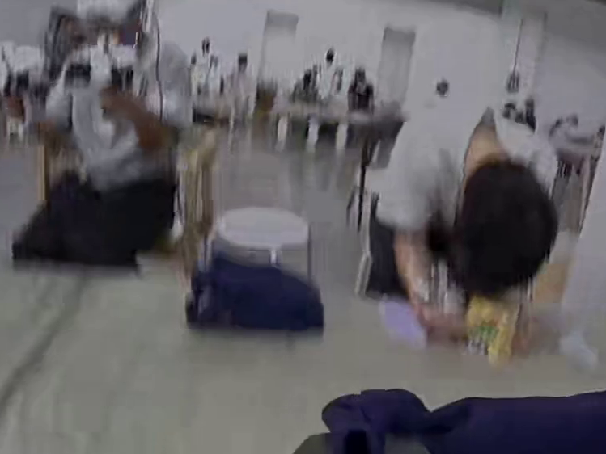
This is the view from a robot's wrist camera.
> What is the true 3D distance from the cloth at <81, 223> to the fabric at <232, 296>?
approx 551 millimeters
> The fabric at <232, 296> width?
I'd say 129 millimeters.
> Report the longest visible dimension of the fabric at <232, 296>.
I'd put the fabric at <232, 296> at 244 millimeters.
> Guess how far the cloth at <81, 223> is from the lens.
The camera is 1038 millimeters from the cloth at <81, 223>.
